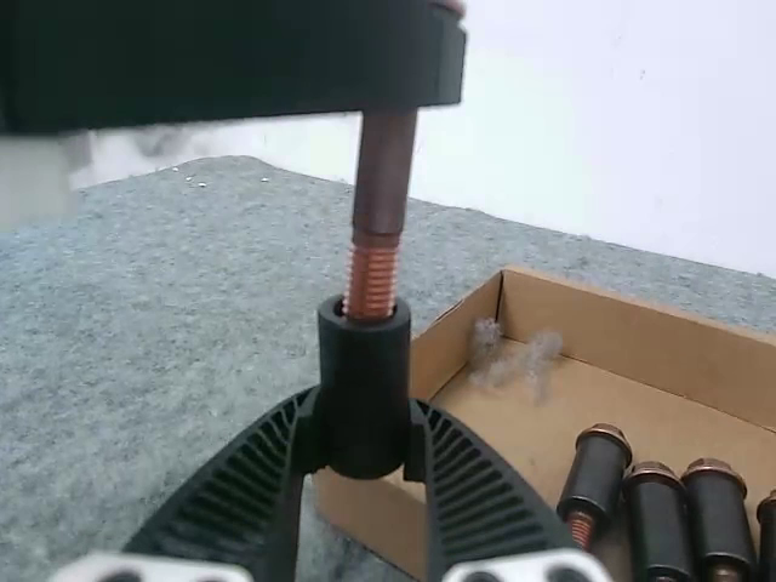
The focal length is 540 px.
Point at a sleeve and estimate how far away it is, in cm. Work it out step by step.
Pixel: (364, 387)
Endpoints: (319, 386), (408, 390)
Size in the image = √((408 − 319)² + (390 − 386)²) = 89 px
Physical size ≈ 1.8 cm
Depth = focal length × physical size / size in the image = 540 × 1.8 / 89 = 10.9 cm
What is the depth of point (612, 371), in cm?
28.4
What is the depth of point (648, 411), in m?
0.260
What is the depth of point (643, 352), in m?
0.273
